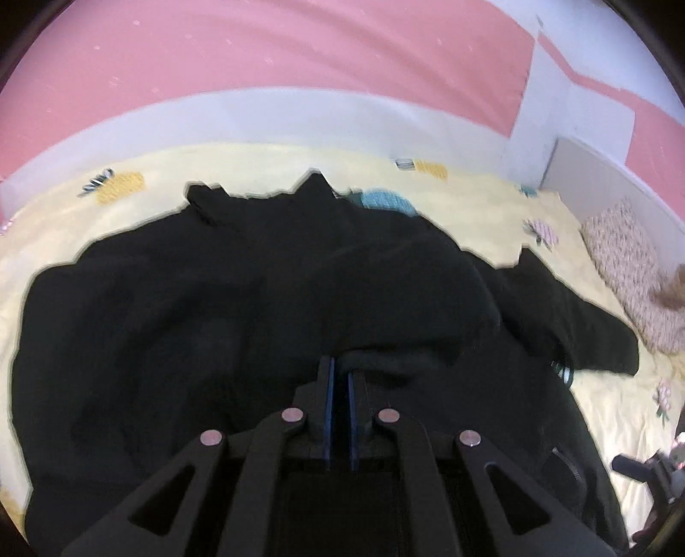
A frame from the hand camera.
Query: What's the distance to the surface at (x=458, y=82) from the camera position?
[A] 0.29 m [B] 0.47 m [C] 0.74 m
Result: [B]
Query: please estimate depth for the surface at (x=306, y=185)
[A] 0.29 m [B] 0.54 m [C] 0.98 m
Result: [A]
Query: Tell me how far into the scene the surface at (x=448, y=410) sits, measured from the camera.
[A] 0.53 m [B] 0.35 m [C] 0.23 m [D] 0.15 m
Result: [D]
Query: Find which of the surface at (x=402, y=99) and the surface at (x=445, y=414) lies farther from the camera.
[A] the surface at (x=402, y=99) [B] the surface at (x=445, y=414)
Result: [A]
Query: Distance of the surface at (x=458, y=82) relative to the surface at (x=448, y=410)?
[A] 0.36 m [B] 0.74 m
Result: [B]
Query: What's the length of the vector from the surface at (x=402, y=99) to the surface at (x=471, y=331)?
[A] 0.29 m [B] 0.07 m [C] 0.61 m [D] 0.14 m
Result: [C]
